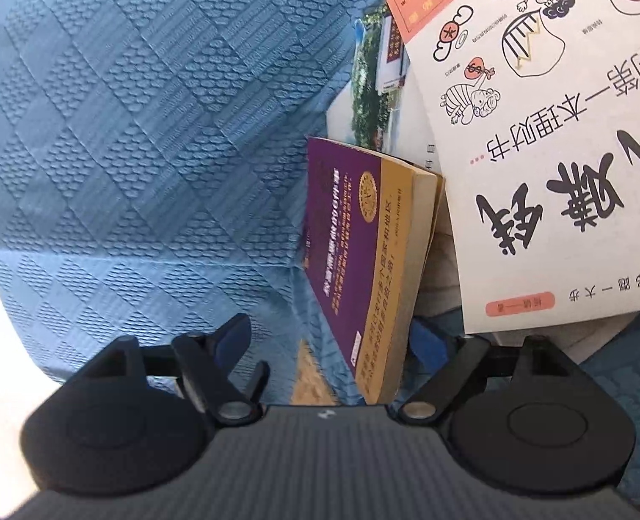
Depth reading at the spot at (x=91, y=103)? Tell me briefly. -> Around 19.5 cm.
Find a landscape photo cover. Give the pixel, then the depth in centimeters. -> (x=378, y=81), 18.0 cm
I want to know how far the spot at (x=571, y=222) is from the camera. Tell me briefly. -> Close to 7.5 cm.
